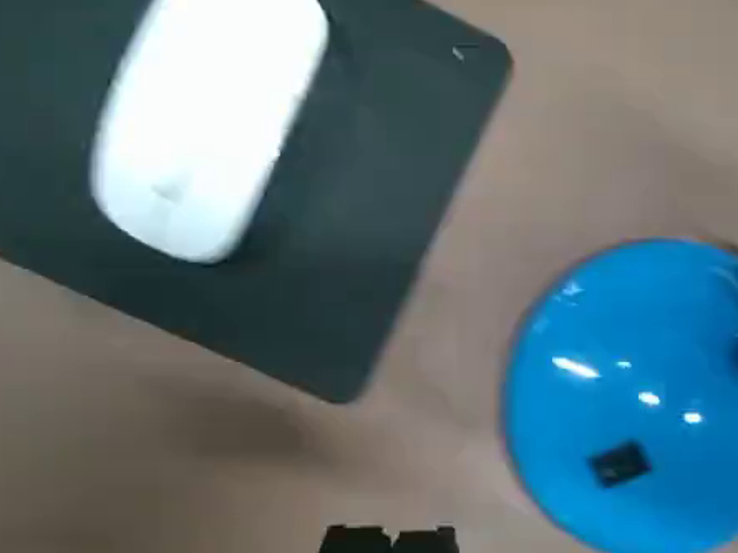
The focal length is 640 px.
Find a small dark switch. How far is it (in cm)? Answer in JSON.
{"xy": [614, 464], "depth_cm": 24.4}
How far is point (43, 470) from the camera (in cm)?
25.2
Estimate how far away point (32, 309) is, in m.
0.247
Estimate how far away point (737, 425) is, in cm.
27.8
